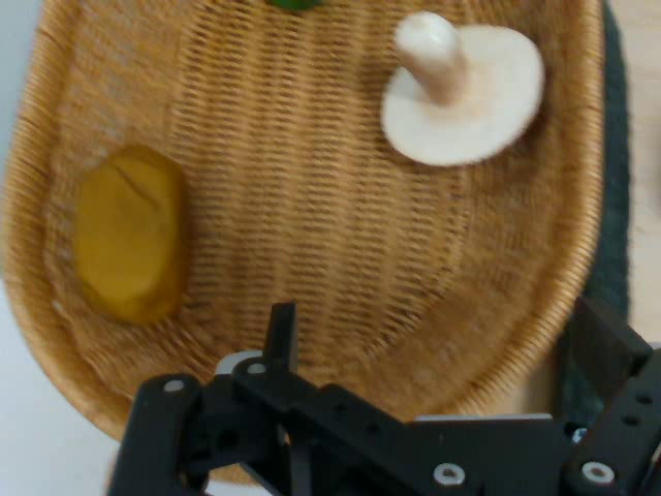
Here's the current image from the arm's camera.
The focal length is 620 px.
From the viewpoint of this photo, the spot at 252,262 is 33.4 centimeters away.
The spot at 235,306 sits 33.0 centimeters from the camera.
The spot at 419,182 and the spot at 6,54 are 26.4 centimeters apart.
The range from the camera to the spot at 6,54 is 38.5 centimeters.
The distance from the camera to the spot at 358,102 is 34.7 centimeters.
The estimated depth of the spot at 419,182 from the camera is 33.5 centimeters.
